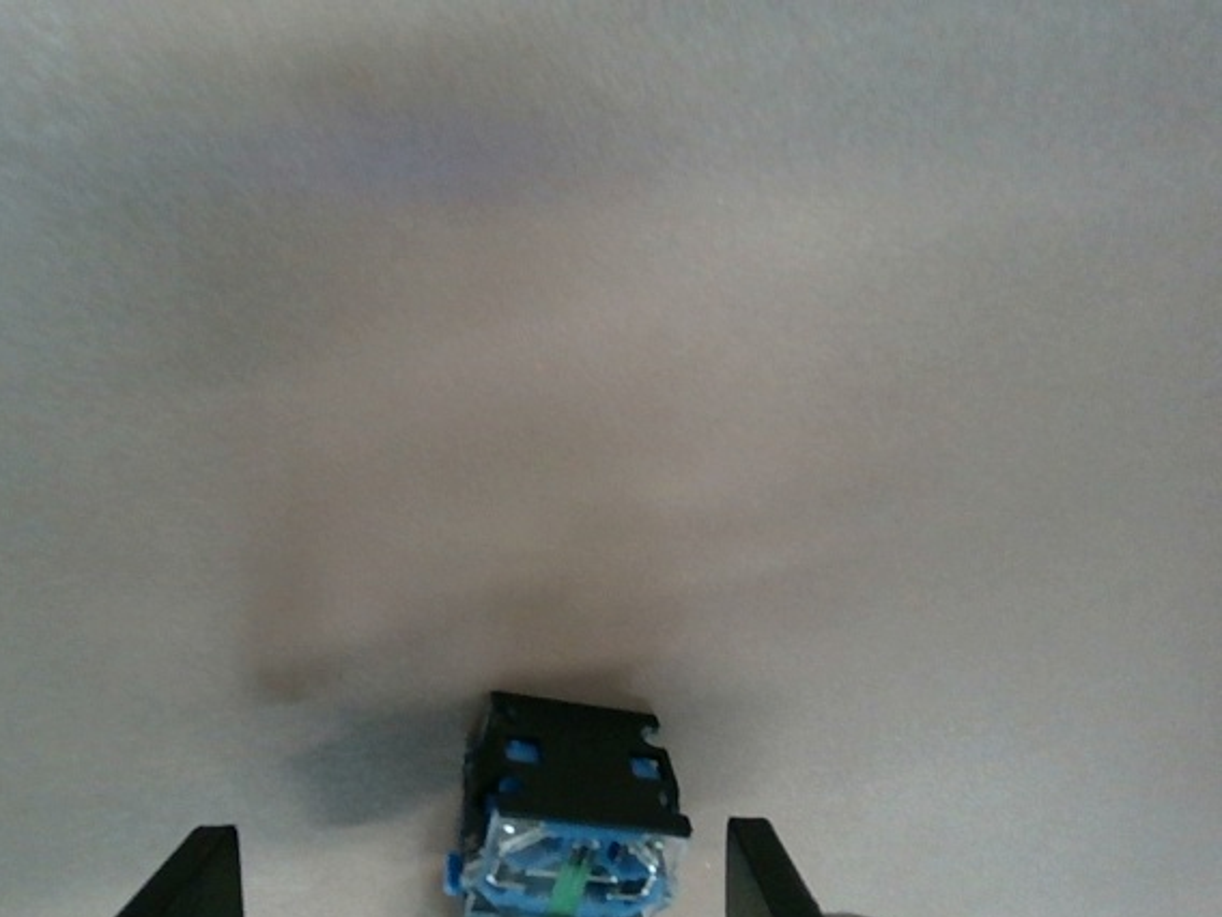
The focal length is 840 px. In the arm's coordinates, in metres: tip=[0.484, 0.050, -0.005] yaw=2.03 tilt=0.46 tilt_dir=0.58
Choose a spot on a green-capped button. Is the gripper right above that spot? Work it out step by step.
Green-capped button: at (566, 851)
Spot straight below the gripper: (488, 841)
Offset right in the image ≈ 0.014 m
Offset up in the image ≈ 0.023 m
Image right, in the arm's axes = (cos(yaw), sin(yaw)) = (cos(2.03), sin(2.03)) = (-0.443, 0.896)
Image up, in the arm's axes = (-sin(yaw), cos(yaw)) = (-0.896, -0.443)
Move = offset right × image right + offset up × image up = 0.014 × (-0.443, 0.896) + 0.023 × (-0.896, -0.443) = (-0.027, 0.002) m
Goal = tip + move = (0.484, 0.050) + (-0.027, 0.002) = (0.457, 0.052) m
Length of the move = √((-0.027)² + 0.002²) = 0.027 m
Lined up (within 0.02 m)? 0.027 ≥ 0.02, so no
